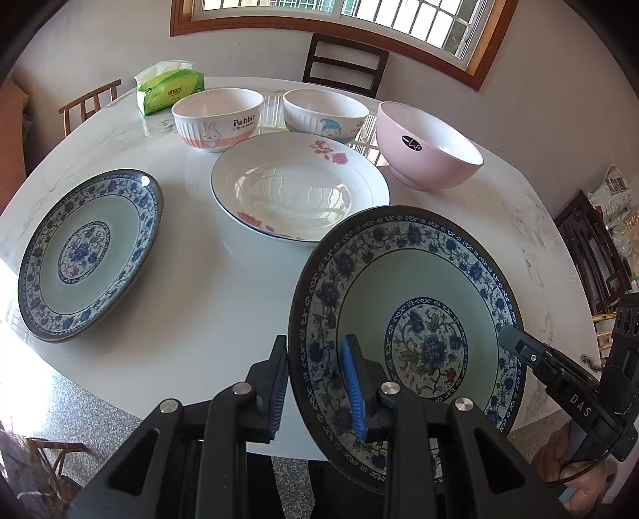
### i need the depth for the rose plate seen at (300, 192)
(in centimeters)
24.1

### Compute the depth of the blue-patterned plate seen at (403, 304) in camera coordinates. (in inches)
6.1

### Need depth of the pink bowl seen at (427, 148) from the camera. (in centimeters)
20.5

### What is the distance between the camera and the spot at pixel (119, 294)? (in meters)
0.131

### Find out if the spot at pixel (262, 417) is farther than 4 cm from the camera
yes

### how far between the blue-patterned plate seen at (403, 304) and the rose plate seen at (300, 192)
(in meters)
0.155

